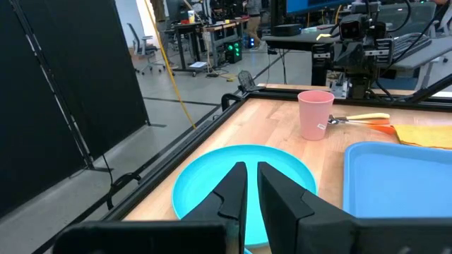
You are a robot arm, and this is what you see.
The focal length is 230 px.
In the wrist camera image, what side-to-side and up-down translation aligns the tool tip with the tray near column 397, row 175 in centimetres? Round it. Return JSON. Use signs: + is right and up. -> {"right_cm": 31, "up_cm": -17}
How far forward is the tray near column 397, row 175, measured from the fingertips along where the gripper points in centimetres? Round it. Return JSON. -> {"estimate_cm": 27}
